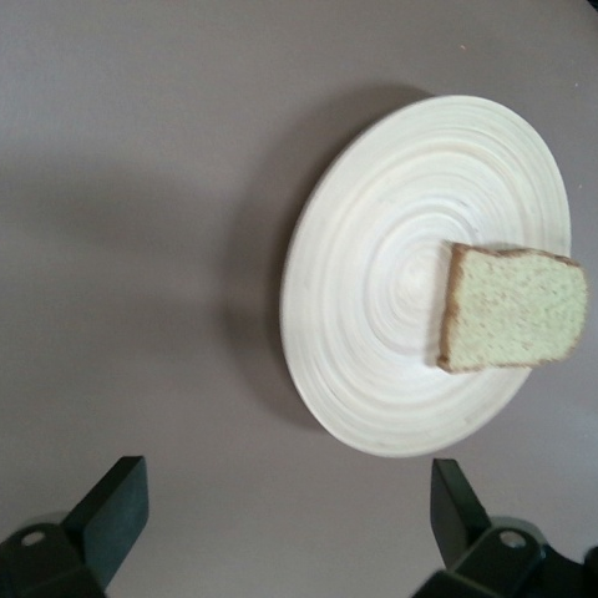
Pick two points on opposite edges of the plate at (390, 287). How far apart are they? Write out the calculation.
Actual span ≈ 29.9 cm
Edges: (362, 449), (480, 99)
Span in pixels = √((480 − 362)² + (449 − 99)²) = 369 px
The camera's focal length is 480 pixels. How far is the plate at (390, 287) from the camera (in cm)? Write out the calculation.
Distance from the camera = focal length × actual span / span in pixels = 480 × 29.9 / 369 = 38.9 cm
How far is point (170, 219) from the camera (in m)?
0.319
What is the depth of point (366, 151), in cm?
34.1
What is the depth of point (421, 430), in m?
0.446
